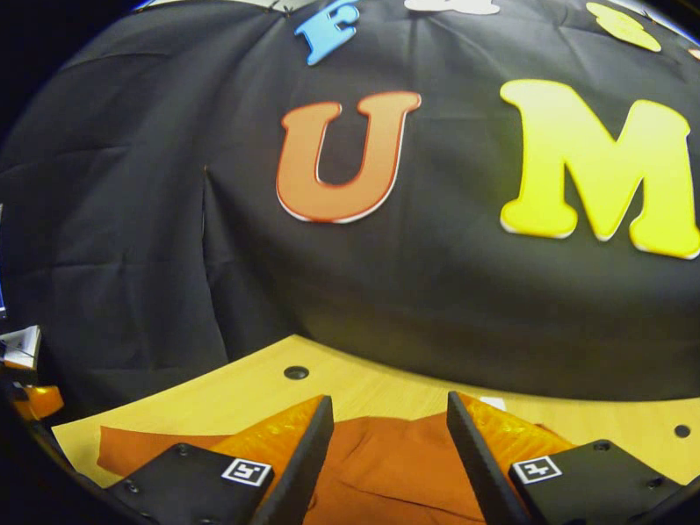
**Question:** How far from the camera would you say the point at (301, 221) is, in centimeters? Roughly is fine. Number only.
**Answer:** 54

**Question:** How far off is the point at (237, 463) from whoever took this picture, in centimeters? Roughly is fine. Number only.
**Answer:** 7

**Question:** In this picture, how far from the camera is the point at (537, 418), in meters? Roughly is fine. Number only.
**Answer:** 0.34

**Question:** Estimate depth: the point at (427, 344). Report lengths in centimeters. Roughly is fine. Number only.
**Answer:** 48

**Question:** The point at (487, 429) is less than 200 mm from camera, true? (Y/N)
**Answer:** Y.

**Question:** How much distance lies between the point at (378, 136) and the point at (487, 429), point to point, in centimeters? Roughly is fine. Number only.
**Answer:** 50

